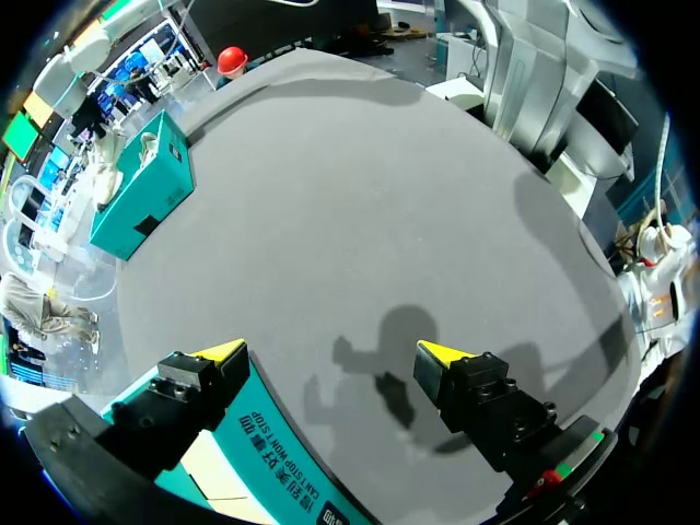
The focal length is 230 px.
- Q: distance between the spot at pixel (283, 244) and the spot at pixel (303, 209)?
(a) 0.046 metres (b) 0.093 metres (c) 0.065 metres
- c
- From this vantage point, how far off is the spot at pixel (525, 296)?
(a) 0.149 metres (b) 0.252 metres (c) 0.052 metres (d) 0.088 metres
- b
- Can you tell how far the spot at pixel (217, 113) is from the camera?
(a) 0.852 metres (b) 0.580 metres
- b
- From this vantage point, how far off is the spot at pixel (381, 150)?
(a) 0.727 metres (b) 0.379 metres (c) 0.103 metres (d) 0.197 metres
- b
